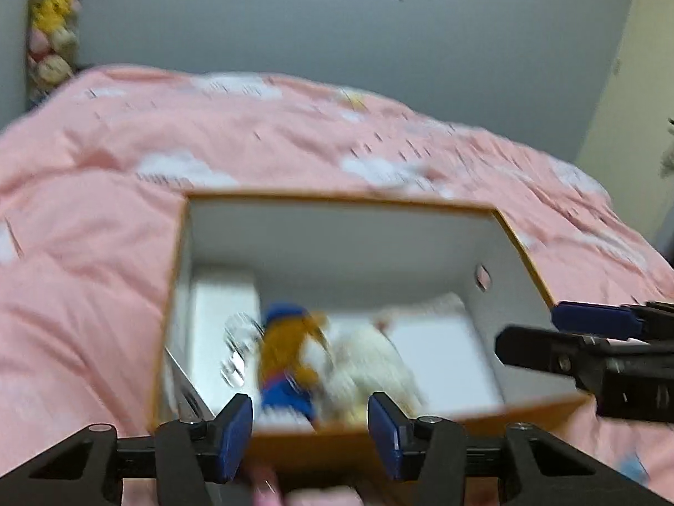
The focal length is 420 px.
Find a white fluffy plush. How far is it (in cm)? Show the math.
Position in the image: (367, 365)
Opposite edges: (327, 376), (408, 367)
Apparent span = sqrt((408 - 327)**2 + (376 - 367)**2) = 81 px
Physical span ~ 5.9 cm
Distance from the camera = focal length * physical span / apparent span = 420 * 5.9 / 81 = 30.6 cm
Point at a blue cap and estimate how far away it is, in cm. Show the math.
Position in the image: (275, 312)
Opposite edges: (264, 317), (301, 306)
Apparent span = sqrt((301 - 264)**2 + (317 - 306)**2) = 39 px
Physical span ~ 3.0 cm
Distance from the camera = focal length * physical span / apparent span = 420 * 3.0 / 39 = 32.3 cm
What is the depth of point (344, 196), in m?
0.35
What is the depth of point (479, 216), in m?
0.38
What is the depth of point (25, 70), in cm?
144.4
